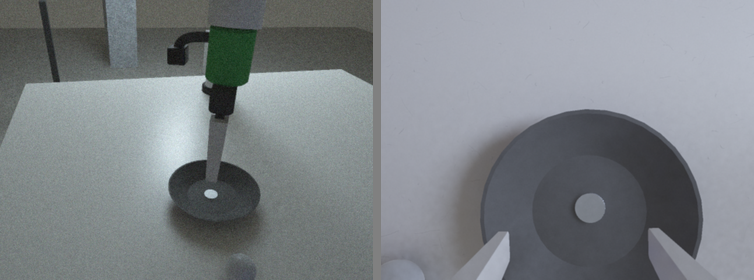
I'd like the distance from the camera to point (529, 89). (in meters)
That's 0.237m.
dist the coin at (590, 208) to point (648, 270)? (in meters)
~0.065m
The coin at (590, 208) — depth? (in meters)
Close to 0.234m.
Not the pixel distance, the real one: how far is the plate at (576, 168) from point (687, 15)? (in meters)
0.145m
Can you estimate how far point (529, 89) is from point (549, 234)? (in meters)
Close to 0.118m.
